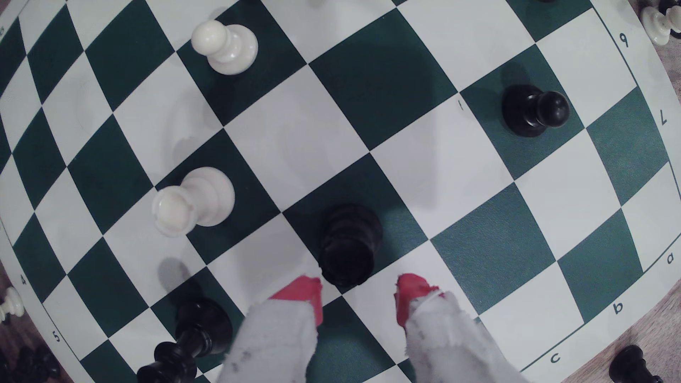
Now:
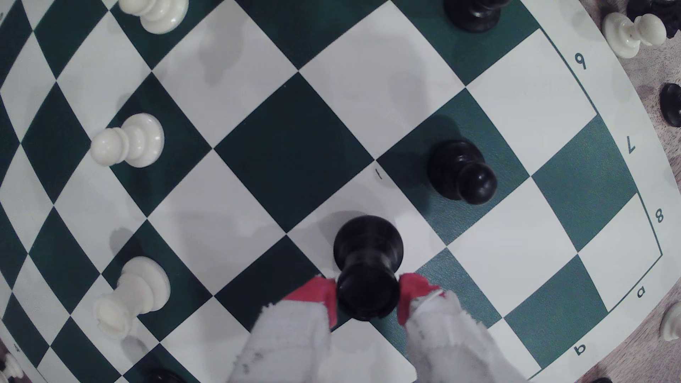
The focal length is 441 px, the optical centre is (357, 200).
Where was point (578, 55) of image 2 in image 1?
[622, 35]
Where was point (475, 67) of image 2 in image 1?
[542, 29]
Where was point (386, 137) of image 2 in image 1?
[470, 74]
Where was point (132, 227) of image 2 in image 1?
[204, 136]
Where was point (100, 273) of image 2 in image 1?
[154, 185]
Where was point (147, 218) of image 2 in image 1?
[223, 127]
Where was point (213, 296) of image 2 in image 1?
[281, 213]
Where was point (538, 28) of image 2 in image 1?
[592, 7]
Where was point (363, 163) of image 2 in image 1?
[448, 93]
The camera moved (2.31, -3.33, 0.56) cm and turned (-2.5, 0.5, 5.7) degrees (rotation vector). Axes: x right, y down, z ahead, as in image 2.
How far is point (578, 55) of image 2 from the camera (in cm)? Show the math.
Same point in image 1: (622, 35)
Lens distortion: too large to triangulate
Depth by eye ≈ 12.5 cm
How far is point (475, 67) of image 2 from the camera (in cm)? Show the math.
Same point in image 1: (542, 29)
Lens distortion: too large to triangulate
Depth by eye ≈ 12.7 cm
